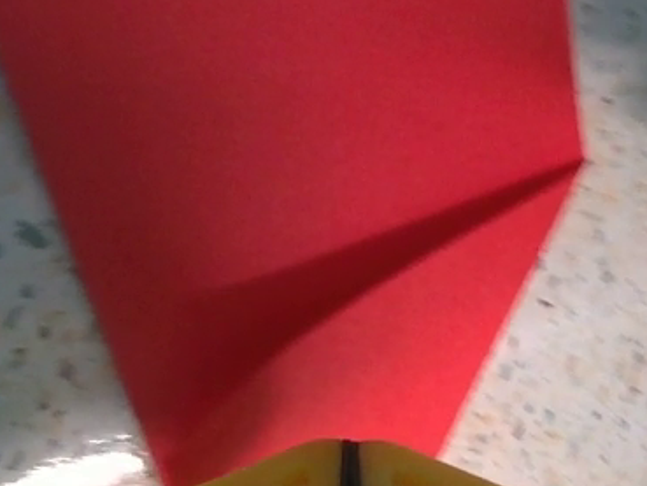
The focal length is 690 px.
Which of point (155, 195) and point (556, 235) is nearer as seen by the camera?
point (155, 195)

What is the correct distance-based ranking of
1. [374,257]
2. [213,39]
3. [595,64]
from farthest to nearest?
[595,64], [374,257], [213,39]

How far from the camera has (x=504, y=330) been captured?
150 millimetres

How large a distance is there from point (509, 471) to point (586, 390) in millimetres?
29

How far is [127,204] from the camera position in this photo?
0.104 meters

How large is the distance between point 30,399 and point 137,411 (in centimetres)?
1.6

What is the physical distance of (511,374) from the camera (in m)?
0.154

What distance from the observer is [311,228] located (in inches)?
4.75

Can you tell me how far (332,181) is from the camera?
12.1 centimetres

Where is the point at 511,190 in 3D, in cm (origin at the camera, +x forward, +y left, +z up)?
(14.3, -4.0, 1.1)

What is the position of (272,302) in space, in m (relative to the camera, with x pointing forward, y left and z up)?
(0.120, 0.009, -0.010)

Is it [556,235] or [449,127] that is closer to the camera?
[449,127]

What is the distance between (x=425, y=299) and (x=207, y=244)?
0.048 metres

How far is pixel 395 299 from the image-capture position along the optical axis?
0.436ft

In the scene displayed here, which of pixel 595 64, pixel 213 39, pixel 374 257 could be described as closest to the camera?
pixel 213 39

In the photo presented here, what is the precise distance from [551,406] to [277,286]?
3.23 inches

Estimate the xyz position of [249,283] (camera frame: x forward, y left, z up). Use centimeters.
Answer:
(11.7, 1.2, -0.7)

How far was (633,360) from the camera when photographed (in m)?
0.176

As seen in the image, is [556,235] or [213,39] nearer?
[213,39]

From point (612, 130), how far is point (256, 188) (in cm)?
9.0

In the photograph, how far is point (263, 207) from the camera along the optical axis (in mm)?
116

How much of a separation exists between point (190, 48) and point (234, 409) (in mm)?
61

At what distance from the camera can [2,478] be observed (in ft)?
0.339
